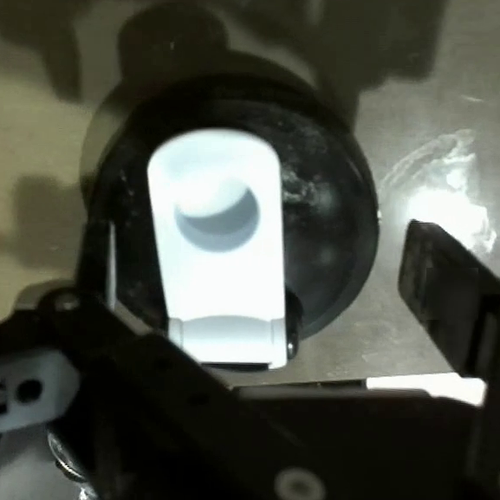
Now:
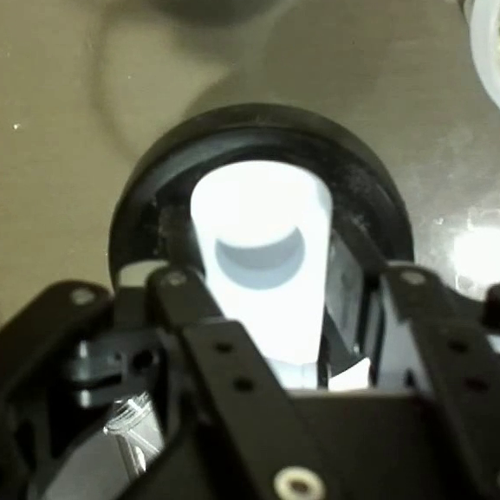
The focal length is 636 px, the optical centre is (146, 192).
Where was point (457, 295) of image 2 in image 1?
on the gripper
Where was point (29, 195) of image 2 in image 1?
out of view
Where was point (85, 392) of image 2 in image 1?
on the gripper
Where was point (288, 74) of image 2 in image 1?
out of view
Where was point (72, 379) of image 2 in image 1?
on the gripper
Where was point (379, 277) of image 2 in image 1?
on the gripper
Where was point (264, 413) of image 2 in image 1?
on the gripper
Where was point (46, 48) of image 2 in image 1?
out of view
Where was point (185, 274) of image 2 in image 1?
on the gripper
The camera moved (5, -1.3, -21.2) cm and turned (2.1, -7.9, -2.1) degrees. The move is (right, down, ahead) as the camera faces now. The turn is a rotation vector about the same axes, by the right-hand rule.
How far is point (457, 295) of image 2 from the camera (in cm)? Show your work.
In image 1: it moves with the camera, so can't triangulate
Depth by eye ≈ 12.3 cm
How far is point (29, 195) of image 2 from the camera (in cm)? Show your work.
In image 1: out of view, so can't triangulate
Depth by eye ≈ 45.1 cm
